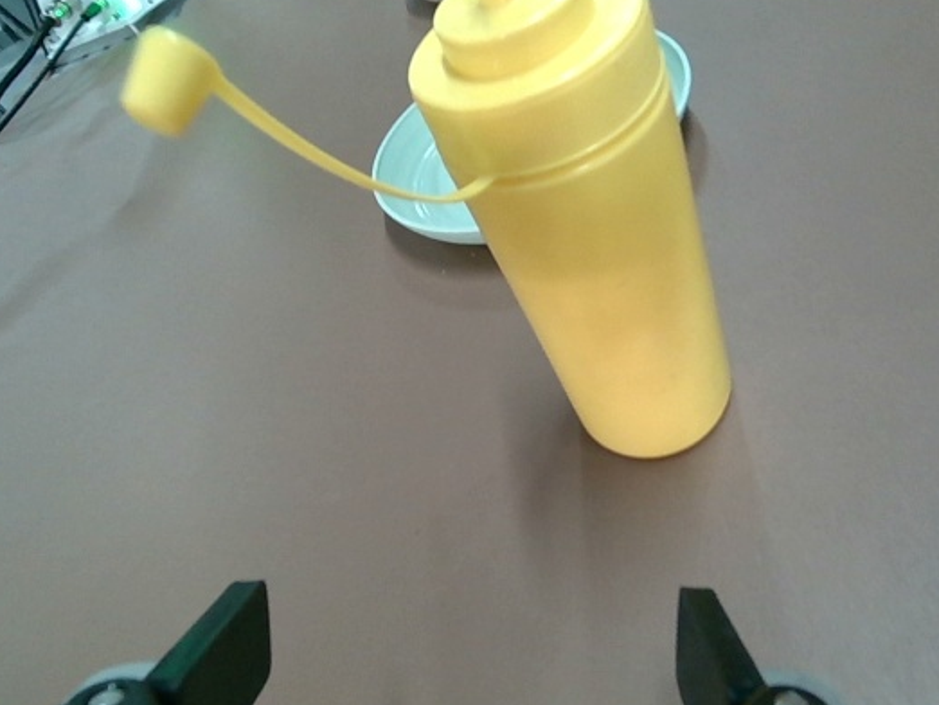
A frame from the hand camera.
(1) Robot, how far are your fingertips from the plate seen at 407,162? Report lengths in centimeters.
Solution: about 34.6 cm
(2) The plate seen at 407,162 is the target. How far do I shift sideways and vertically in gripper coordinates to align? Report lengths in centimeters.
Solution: left by 6.3 cm, up by 14.7 cm
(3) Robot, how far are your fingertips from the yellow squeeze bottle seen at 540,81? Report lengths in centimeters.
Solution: about 11.8 cm
